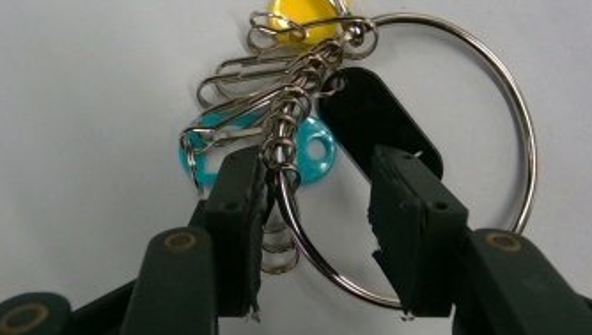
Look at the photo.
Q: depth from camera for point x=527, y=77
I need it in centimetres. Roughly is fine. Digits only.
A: 13
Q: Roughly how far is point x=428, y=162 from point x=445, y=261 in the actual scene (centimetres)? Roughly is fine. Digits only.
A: 5
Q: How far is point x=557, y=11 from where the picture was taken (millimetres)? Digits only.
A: 132
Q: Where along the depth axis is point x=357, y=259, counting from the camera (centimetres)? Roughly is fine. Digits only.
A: 12
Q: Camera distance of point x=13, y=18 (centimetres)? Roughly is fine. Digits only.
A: 11
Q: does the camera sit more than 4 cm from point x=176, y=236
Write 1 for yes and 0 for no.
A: 1
